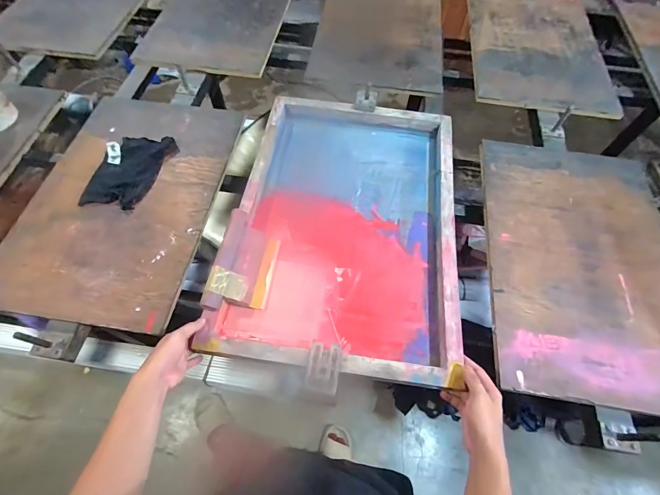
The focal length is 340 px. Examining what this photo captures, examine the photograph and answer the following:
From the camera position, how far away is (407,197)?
782 millimetres

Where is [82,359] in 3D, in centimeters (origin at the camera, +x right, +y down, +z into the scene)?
(-99.4, 45.1, 136.2)

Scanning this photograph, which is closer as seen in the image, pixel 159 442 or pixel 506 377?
pixel 506 377

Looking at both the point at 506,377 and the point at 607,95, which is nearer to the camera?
the point at 506,377

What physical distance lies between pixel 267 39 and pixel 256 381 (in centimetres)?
129.6

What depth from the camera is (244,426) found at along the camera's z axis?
4.640 ft

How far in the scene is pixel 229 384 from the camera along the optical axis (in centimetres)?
142.4

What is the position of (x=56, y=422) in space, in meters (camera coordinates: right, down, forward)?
(-1.136, 0.727, 1.405)

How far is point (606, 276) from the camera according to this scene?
0.695m

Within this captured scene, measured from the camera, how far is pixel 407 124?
87.0 cm

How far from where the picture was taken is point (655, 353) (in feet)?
2.073

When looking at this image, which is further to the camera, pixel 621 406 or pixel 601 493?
pixel 601 493

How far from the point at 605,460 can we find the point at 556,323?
3.924ft

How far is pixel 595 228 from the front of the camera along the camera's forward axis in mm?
759

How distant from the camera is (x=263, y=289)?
25.48 inches

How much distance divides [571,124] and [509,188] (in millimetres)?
1878

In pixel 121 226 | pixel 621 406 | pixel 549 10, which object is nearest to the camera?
pixel 621 406

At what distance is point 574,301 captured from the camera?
0.691 m

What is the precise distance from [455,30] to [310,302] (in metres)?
1.858

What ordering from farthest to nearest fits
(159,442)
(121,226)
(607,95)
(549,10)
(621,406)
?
(159,442) → (549,10) → (607,95) → (121,226) → (621,406)

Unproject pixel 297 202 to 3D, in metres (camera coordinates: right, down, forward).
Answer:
(-0.074, -0.102, 0.769)

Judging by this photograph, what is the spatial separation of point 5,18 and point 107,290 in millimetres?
1200

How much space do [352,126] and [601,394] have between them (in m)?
0.779
